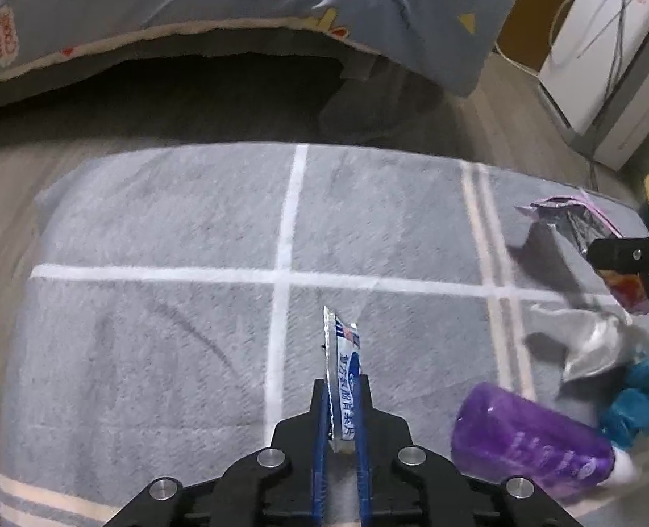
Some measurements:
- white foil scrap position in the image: 593,343
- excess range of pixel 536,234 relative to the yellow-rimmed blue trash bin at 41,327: no yellow-rimmed blue trash bin in view
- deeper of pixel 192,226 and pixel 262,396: pixel 192,226
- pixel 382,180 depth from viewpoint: 215 mm
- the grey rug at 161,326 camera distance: 149 mm
